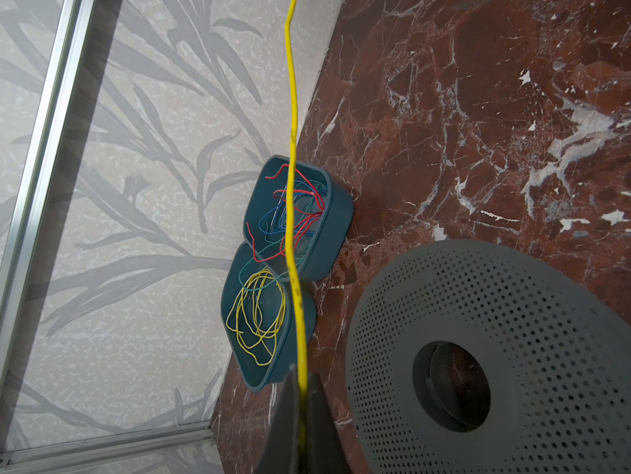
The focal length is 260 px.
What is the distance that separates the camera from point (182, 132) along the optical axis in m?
0.491

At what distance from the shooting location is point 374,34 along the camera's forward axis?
450 millimetres

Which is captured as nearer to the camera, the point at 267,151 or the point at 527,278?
the point at 527,278

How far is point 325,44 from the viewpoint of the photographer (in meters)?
0.600

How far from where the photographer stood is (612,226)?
0.646ft

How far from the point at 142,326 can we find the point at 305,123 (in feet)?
1.706

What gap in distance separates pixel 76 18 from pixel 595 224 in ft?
2.053

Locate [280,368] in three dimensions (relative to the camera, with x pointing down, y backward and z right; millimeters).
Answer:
(178, -385, -51)

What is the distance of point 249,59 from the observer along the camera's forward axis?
52.4 centimetres

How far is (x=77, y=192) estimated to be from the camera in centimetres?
42.6

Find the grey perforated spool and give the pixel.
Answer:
(542, 328)

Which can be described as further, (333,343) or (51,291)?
(51,291)

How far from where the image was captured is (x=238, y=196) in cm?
57.6

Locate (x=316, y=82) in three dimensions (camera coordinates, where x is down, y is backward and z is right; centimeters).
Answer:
(-32.9, -60.7, 0.1)

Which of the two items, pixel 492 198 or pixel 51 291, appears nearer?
pixel 492 198

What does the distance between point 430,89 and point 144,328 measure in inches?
25.09

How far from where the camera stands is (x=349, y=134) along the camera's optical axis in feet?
1.467

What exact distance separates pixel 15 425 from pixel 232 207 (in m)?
0.523
